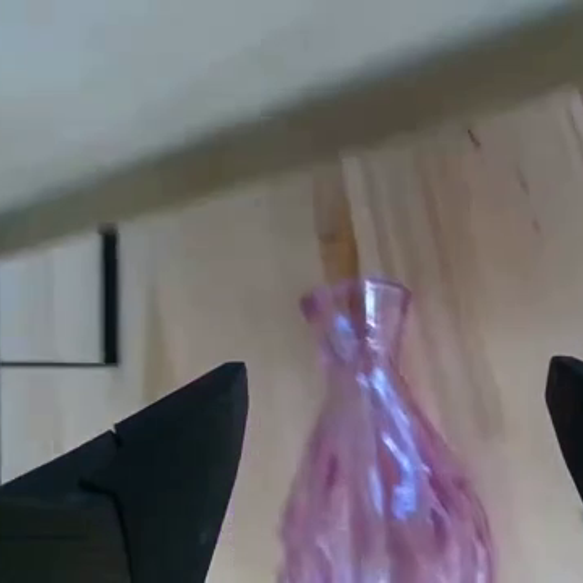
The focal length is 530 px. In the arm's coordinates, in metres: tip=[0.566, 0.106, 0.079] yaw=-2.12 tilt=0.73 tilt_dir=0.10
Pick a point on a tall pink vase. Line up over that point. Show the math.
Tall pink vase: at (382, 525)
Going straight down, the gripper lands at: (488, 387)
Gap right in the image: about -0.036 m
Gap up in the image: about -0.046 m
Image right, in the arm's axes = (cos(yaw), sin(yaw)) = (cos(-2.12), sin(-2.12)) = (-0.522, -0.853)
Image up, in the arm's axes = (-sin(yaw), cos(yaw)) = (0.853, -0.522)
Move = gap right * image right + gap up * image up = -0.036 * (-0.522, -0.853) + (-0.046) * (0.853, -0.522) = (-0.020, 0.055) m
Goal = tip + move = (0.566, 0.106) + (-0.020, 0.055) = (0.546, 0.161) m
Distance to move = sqrt((-0.020)^2 + 0.055^2) = 0.059 m
Lined up to begin with (within 0.02 m)? 0.059 >= 0.02, so no
